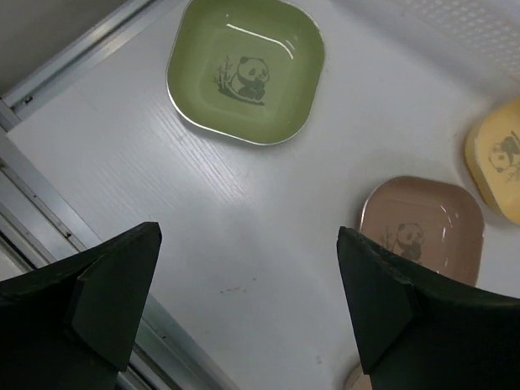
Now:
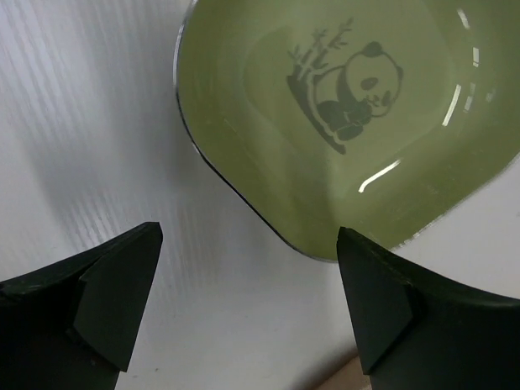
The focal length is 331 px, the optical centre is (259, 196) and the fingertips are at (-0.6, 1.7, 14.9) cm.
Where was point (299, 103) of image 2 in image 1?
[230, 96]
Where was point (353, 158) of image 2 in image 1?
[269, 103]
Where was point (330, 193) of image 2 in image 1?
[270, 123]
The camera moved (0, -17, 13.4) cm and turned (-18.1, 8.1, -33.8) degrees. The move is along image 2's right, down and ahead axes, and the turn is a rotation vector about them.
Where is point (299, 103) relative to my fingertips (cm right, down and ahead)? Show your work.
Match in image 1: (230, 96)
Lens distortion: small
Corrected for the turn = (230, 96) rotated by (18.1, -8.1, 33.8) degrees = (282, -44)
Disparity in y = -44 − 103 = -147 px
Pixels from centre = -44 − 196 = -240 px
Depth = (focal length × move down − pixels from centre × move ahead) / disparity = (331 × (-17) − (-240) × 13.4) / (-147) = (-5627 − (-3216)) / (-147) = -2411 / (-147) = 16.4 cm
Right of the camera = (x − centre x) × depth / focal length = (299 − 259) × 16.4 / 331 = 2.0 cm
Down from the camera = (y − centre y) × depth / focal length = (103 − 196) × 16.4 / 331 = -4.6 cm
From the fingertips = (right, down, depth) − fingertips = (2.0, -4.6, 16.4) − (-0.6, 1.7, 14.9) = (2.6, -6.3, 1.5) cm
Between the fingers? no
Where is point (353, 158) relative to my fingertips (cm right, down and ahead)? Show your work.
Match in image 1: (269, 103)
Lens distortion: small
Corrected for the turn = (269, 103) rotated by (18.1, -8.1, 33.8) degrees = (313, -6)
Disparity in y = -6 − 158 = -164 px
Pixels from centre = -6 − 196 = -202 px
Depth = (focal length × move down − pixels from centre × move ahead) / disparity = (331 × (-17) − (-202) × 13.4) / (-164) = (-5627 − (-2706.8)) / (-164) = -2920.2 / (-164) = 17.8 cm
Right of the camera = (x − centre x) × depth / focal length = (353 − 259) × 17.8 / 331 = 5.1 cm
Down from the camera = (y − centre y) × depth / focal length = (158 − 196) × 17.8 / 331 = -2.0 cm
From the fingertips = (right, down, depth) − fingertips = (5.1, -2.0, 17.8) − (-0.6, 1.7, 14.9) = (5.7, -3.7, 2.9) cm
Between the fingers? no
